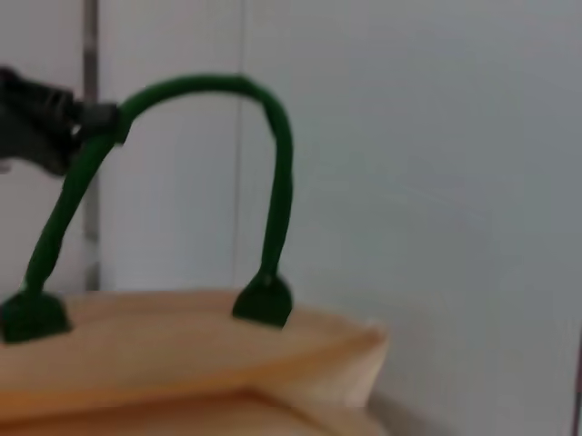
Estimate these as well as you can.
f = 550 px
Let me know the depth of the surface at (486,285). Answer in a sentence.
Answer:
Looking through the camera, the surface at (486,285) is about 16.9 inches away.
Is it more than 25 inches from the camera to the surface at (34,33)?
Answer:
yes
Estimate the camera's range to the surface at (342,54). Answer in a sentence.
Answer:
Measured from the camera, the surface at (342,54) is 20.6 inches away.
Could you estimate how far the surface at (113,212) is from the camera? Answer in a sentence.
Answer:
The distance from the camera to the surface at (113,212) is 36.0 inches.
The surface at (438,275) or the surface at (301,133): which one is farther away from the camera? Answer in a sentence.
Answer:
Measured from the camera, the farther of the surface at (438,275) and the surface at (301,133) is the surface at (301,133).
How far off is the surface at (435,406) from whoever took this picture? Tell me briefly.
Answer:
The camera depth at the surface at (435,406) is 18.6 inches.
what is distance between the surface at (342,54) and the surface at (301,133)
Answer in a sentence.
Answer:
The surface at (342,54) and the surface at (301,133) sit about 3.5 inches from each other.
